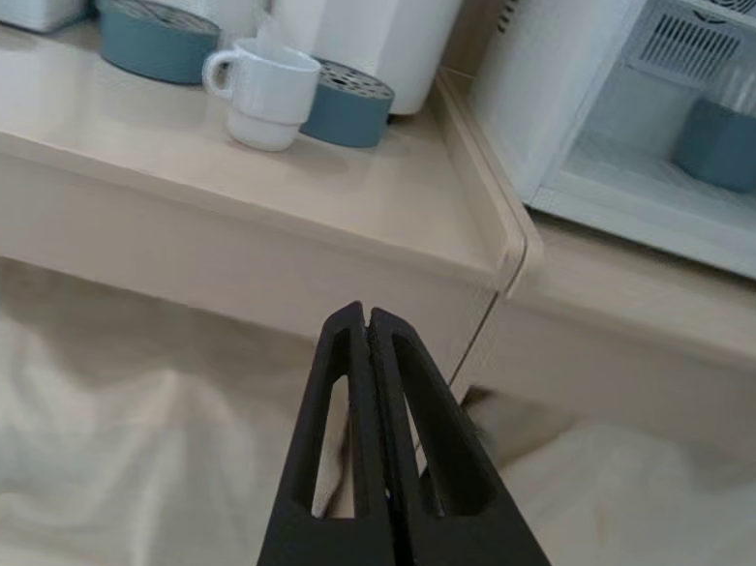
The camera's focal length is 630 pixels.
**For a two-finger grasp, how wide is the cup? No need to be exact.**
8 centimeters

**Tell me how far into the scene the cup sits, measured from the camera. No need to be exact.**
50 centimeters

